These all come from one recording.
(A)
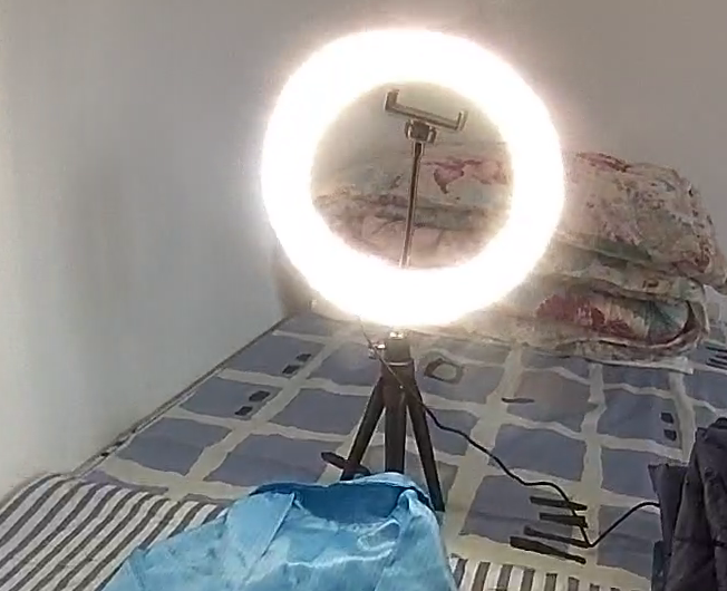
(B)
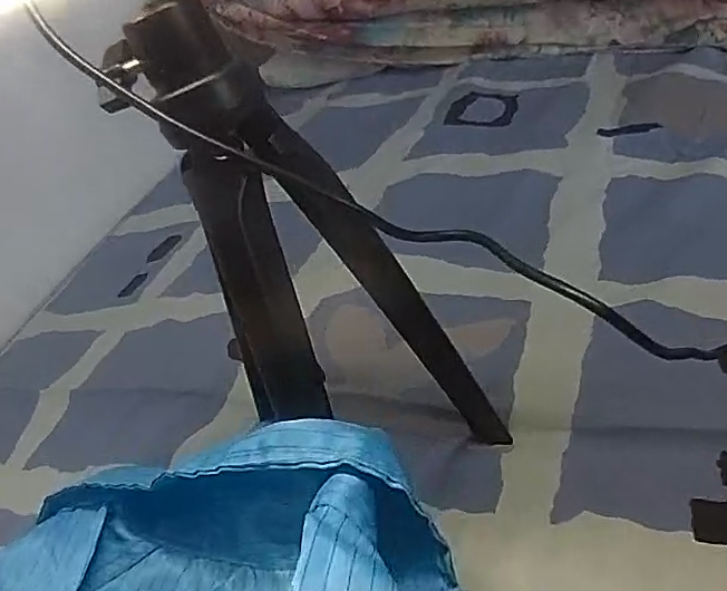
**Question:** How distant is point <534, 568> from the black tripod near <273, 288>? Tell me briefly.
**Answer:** approx 12.0 cm

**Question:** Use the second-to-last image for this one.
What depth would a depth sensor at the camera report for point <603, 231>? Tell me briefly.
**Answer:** Roughly 103.2 cm.

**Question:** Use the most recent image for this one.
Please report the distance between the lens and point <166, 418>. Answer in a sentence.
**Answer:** It's roughly 32.2 cm from the lens.

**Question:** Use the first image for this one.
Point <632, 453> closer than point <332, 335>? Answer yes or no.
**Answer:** yes

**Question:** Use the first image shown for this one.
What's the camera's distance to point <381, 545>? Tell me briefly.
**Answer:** Roughly 54.0 cm from the viewpoint.

